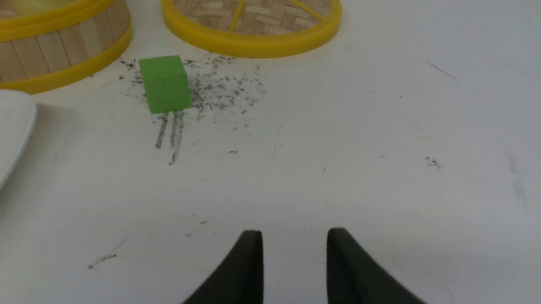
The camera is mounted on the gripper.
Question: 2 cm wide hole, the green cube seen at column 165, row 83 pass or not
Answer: No

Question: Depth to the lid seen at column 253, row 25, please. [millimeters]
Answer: Estimated at 434 mm.

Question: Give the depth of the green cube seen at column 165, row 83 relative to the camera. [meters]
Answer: The depth is 0.317 m.

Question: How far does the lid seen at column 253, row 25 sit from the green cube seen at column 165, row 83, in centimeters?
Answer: Looks like 16.2 cm.

